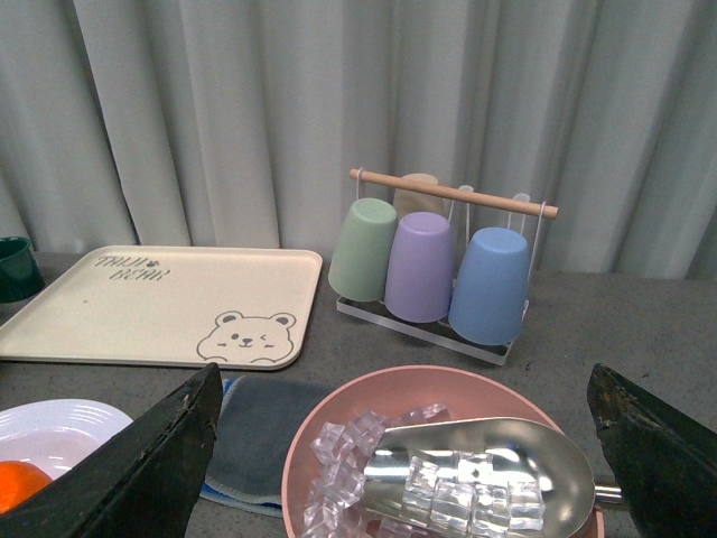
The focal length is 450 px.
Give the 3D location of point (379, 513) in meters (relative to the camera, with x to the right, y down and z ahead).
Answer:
(0.014, 0.160, 0.297)

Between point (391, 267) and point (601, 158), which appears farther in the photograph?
point (601, 158)

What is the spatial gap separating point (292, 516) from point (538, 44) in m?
0.595

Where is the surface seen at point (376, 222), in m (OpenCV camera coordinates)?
(0.019, -0.056, 0.486)

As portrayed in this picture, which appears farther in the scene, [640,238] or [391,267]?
[640,238]

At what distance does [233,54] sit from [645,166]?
22.93 inches

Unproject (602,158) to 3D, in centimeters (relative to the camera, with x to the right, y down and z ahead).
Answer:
(35.0, -16.7, 63.8)

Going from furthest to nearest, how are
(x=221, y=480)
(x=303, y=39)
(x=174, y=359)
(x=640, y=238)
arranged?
(x=640, y=238) > (x=303, y=39) > (x=174, y=359) > (x=221, y=480)

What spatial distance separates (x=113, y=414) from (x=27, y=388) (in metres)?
0.153

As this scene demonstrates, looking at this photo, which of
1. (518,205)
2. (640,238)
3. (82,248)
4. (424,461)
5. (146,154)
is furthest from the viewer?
(82,248)

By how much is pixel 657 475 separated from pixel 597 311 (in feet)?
1.975

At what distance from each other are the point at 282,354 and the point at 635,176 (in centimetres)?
54.9

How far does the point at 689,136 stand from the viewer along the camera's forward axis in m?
0.608

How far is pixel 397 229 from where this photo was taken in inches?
19.14

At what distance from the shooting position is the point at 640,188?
2.181 ft

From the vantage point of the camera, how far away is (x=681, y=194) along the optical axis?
25.15 inches

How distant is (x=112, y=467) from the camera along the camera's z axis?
68 mm

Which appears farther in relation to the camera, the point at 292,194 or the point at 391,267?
the point at 292,194

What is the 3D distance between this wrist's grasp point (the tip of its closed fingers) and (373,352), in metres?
0.444

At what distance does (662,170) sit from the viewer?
2.121 ft

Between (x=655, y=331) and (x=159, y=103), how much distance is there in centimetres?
73.6

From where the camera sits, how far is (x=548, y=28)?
0.548m

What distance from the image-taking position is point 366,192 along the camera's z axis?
1.968ft

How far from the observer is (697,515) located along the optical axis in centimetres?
7.2

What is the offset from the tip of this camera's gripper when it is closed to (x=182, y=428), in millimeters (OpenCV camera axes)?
(-40, 5, -20)

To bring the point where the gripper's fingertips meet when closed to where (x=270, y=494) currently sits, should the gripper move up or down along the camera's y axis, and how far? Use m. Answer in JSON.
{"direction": "down", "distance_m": 0.158}

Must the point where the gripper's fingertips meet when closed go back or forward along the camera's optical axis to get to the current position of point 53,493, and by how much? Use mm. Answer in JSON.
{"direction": "back", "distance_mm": 37}
